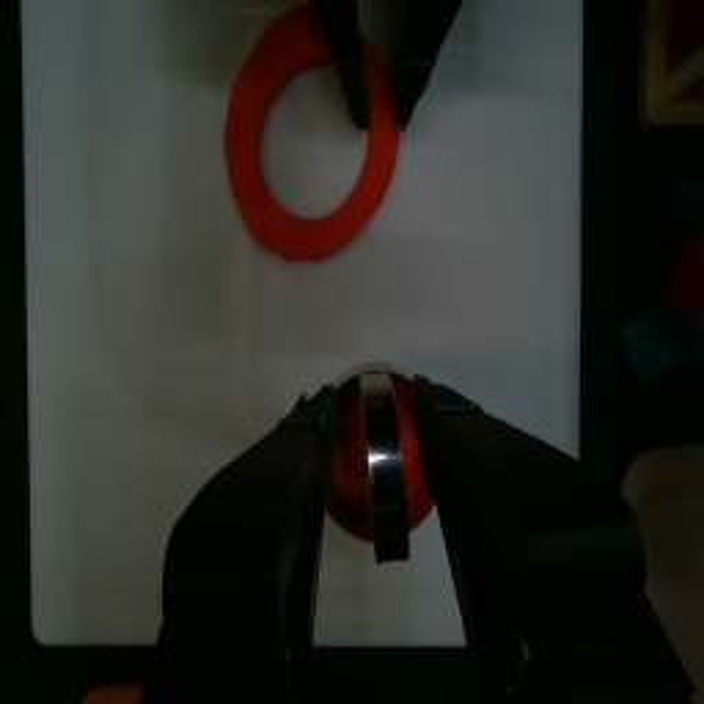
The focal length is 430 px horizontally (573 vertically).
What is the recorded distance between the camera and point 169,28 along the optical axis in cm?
20.7

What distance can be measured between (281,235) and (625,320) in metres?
0.172

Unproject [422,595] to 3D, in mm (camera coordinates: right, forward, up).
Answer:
(36, 212, -90)

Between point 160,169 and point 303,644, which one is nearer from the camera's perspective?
point 303,644

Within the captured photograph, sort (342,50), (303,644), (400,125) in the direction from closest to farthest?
(303,644), (342,50), (400,125)

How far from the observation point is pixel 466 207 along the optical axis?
8.24 inches

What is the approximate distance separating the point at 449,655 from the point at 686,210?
0.668 feet

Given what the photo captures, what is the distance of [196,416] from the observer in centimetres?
20.8

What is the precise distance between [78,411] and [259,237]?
0.109 meters

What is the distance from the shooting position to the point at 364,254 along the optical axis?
209mm

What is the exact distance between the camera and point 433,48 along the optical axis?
0.175 metres

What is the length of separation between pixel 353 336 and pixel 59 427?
14.7cm

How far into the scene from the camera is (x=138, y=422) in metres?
0.208

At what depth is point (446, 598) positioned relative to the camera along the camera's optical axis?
21.2cm

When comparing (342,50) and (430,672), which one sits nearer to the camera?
(342,50)

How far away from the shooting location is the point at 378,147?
0.206 metres

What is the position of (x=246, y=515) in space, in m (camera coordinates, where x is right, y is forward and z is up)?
(-0.018, 0.077, -0.022)

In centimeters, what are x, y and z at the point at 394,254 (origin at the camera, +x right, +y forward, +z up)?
(2.2, 20.9, 3.6)

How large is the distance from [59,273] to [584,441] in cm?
26.4

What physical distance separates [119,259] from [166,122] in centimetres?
5.5

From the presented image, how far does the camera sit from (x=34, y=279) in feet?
0.679

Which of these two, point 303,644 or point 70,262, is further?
point 70,262

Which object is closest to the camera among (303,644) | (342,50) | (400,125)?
(303,644)
